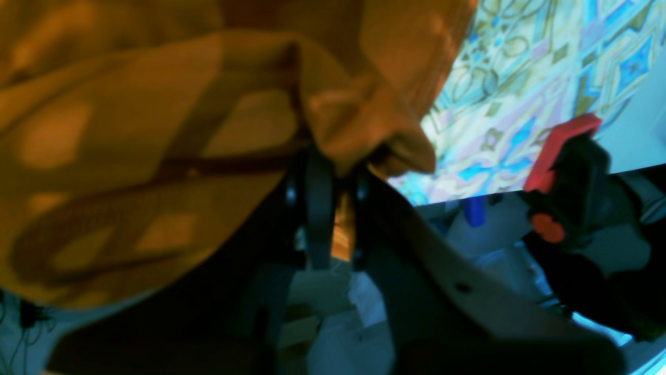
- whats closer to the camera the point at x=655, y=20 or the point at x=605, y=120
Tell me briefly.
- The point at x=655, y=20.
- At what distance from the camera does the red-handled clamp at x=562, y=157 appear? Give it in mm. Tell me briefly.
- I'd estimate 177 mm.
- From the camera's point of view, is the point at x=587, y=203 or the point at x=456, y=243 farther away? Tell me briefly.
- Probably the point at x=456, y=243.
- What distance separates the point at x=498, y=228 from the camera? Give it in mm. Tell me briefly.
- The point at x=498, y=228 sits about 1074 mm away.
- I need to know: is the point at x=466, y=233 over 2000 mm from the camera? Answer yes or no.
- no
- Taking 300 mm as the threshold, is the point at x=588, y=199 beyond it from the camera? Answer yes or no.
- no
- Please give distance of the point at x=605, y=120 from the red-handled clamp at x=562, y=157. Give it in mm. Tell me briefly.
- roughly 41 mm
